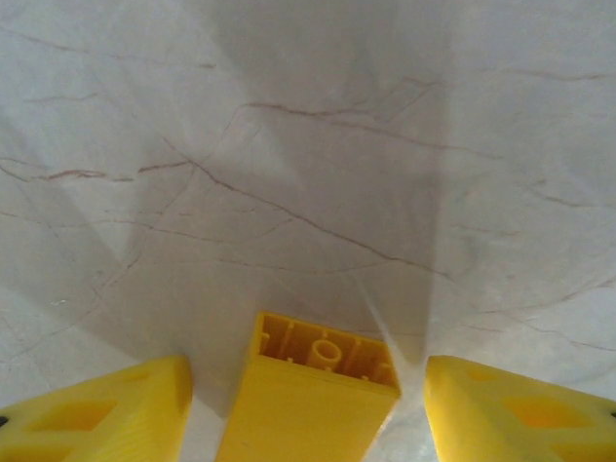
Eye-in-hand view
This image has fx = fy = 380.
**At what distance from the camera does the spot at pixel x=72, y=133 appear? In metres, please. Use a full sentence.**
The spot at pixel x=72, y=133 has a depth from the camera of 0.069 m.

**What distance separates the spot at pixel x=298, y=318 from the camera? In metres, please. Use a full sentence.**
From where the picture was taken, the spot at pixel x=298, y=318 is about 0.087 m away.

**camera to the spot at pixel x=385, y=328 distance pls
In metres, please. Use a full sentence.**
The estimated depth of the spot at pixel x=385, y=328 from the camera is 0.089 m.

**Say whether the spot at pixel x=149, y=384 is located less than 0.12 m from the camera that shot this. (yes/no)**
yes

**Work out how far the spot at pixel x=283, y=321 is from the camera's viewpoint. In metres, please. Use a full sentence.**
As far as I can tell, the spot at pixel x=283, y=321 is 0.085 m from the camera.

